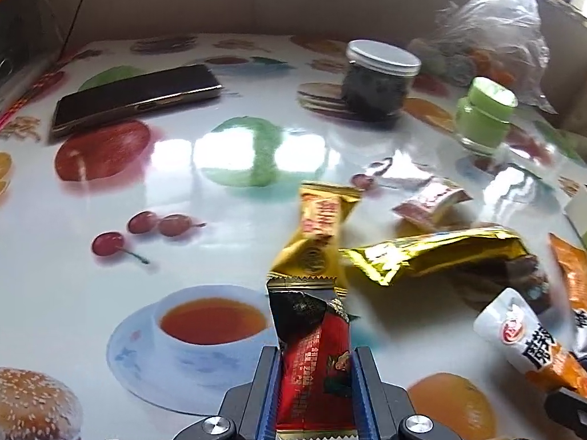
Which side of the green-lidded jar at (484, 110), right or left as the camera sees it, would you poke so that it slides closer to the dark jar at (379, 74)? right
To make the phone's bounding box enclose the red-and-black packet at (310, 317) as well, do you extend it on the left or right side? right
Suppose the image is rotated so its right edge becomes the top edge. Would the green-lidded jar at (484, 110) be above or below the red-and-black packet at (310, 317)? above
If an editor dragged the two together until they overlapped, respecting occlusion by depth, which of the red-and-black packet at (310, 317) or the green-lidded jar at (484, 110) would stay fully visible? the red-and-black packet
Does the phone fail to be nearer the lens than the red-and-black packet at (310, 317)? yes
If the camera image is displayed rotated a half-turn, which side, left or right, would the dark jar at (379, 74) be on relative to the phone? left
